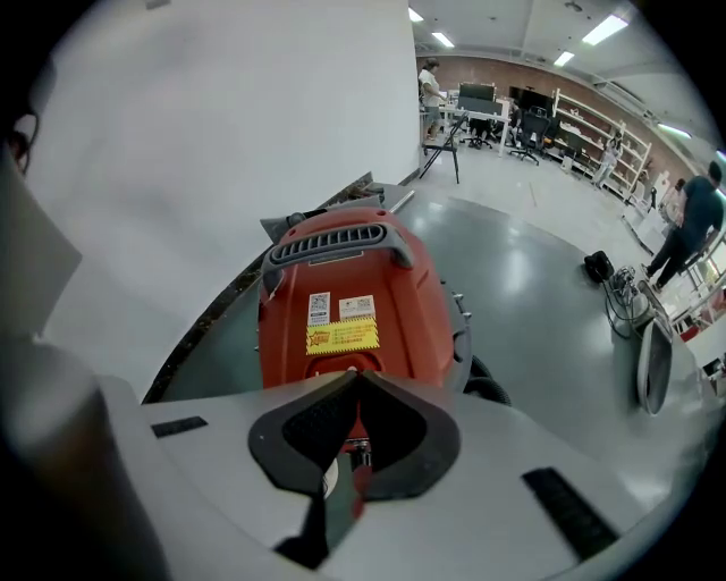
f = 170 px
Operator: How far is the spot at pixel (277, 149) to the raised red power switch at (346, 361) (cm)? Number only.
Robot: 92.5
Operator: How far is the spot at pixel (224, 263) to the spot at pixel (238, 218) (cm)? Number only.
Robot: 21.6
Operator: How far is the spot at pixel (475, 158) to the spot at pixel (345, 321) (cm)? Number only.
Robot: 363.8
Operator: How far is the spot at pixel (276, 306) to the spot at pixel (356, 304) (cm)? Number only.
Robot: 7.7
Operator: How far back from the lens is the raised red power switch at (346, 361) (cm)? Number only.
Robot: 12.6
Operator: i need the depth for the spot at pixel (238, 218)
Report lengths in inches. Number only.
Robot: 24.7
